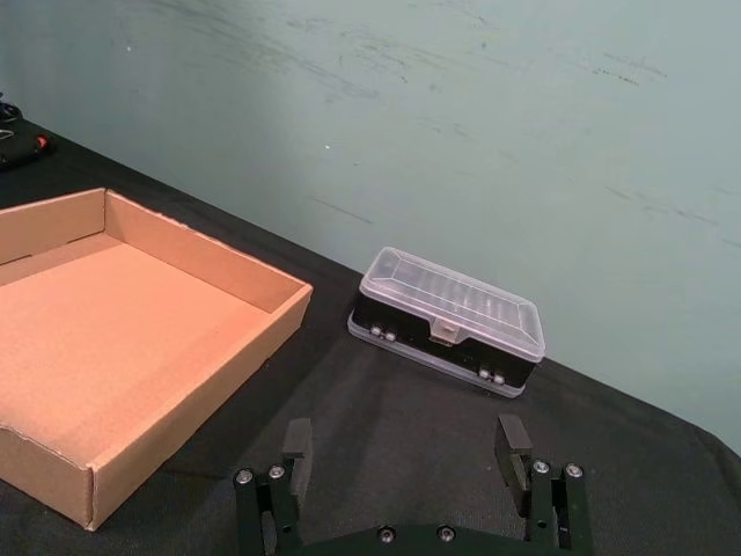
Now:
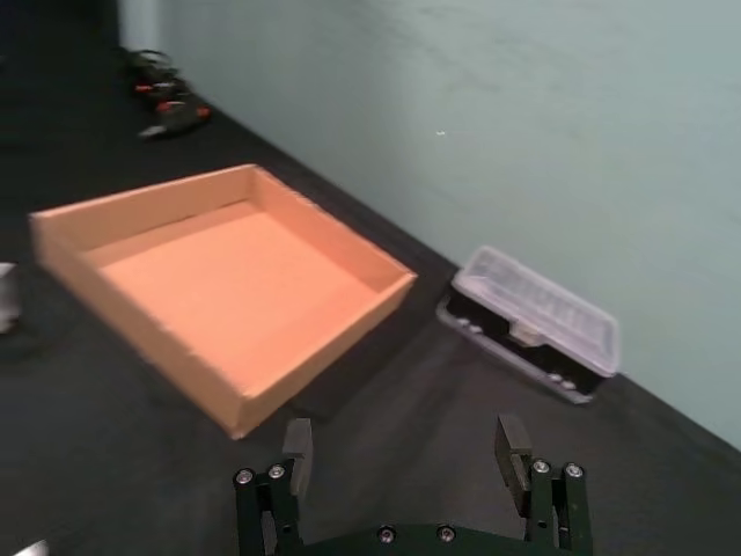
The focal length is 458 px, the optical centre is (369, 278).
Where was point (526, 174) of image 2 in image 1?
[418, 178]
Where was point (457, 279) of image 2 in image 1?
[363, 284]
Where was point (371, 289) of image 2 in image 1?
[263, 310]
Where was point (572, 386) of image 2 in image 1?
[502, 380]
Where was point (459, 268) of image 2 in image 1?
[362, 274]
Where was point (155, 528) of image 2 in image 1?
out of view
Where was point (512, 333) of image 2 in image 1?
[432, 333]
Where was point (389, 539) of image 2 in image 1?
on the gripper
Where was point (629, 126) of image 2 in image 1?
[506, 119]
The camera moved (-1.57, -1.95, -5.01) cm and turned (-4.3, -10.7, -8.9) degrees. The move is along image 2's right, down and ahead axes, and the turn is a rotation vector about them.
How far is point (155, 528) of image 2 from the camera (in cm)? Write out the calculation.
Same point in image 1: out of view, so can't triangulate
Depth by eye ≈ 22.0 cm
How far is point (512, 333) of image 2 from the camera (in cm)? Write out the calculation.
Same point in image 1: (432, 333)
Lens distortion: small
With the camera's turn undone = (432, 333) rotated by (4.3, 10.7, 8.9) degrees = (514, 316)
Disparity in y = 316 - 333 = -17 px
Pixels from centre = 316 - 278 = 38 px
Depth = (focal length · move down - pixels from centre · move ahead) / disparity = (458 · (-1.95) - 38 · (-5.01)) / (-17) = (-893.1 - (-190.38)) / (-17) = -702.72 / (-17) = 41.3 cm
